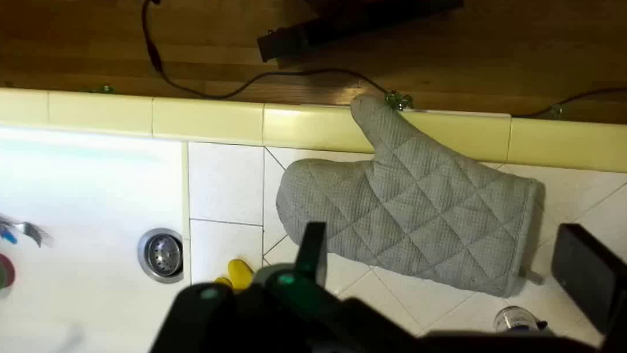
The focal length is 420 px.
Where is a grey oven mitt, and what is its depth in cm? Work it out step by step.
Position in the image: (426, 213)
Opposite edges: (300, 160), (529, 227)
Span in pixels = sqrt((529 - 300)^2 + (227 - 160)^2) = 239 px
Physical span: about 27.9 cm
Depth = focal length * physical span / span in pixels = 420 * 27.9 / 239 = 49.0 cm
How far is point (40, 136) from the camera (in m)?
0.615
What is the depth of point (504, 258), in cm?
48.5
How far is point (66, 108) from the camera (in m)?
0.598
